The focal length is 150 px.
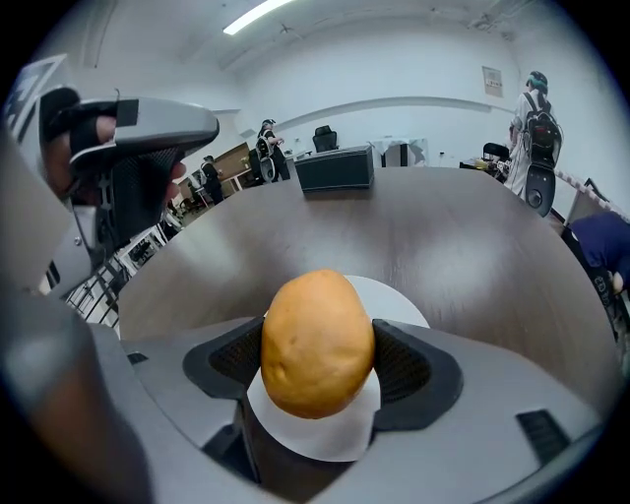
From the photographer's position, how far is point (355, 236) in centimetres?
23.4

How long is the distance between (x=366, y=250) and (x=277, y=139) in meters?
3.14

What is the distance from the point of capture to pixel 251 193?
27.24 inches

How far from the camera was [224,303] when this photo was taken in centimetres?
18.8

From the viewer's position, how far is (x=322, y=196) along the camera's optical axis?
1.327 ft

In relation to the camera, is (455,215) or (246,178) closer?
(455,215)

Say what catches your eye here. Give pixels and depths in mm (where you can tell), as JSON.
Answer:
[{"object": "yellow-brown potato", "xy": [317, 344]}, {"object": "small white plate", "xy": [405, 303]}, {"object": "black box", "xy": [335, 168], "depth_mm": 384}]

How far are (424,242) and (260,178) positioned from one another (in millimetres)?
4268

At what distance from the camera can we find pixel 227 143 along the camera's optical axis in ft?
11.80

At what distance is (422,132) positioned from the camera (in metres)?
2.20

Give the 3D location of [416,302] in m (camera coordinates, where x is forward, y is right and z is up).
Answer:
(0.129, 0.101, -0.057)

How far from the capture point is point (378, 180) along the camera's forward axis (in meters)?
0.41

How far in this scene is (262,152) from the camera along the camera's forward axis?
270.8 cm

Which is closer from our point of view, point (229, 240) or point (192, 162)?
point (229, 240)

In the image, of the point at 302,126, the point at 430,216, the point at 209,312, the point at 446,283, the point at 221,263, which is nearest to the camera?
the point at 446,283

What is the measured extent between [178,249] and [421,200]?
0.72 meters

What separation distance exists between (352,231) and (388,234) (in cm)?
5.8

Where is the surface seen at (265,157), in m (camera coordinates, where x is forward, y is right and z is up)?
(2.756, -1.065, 1.844)
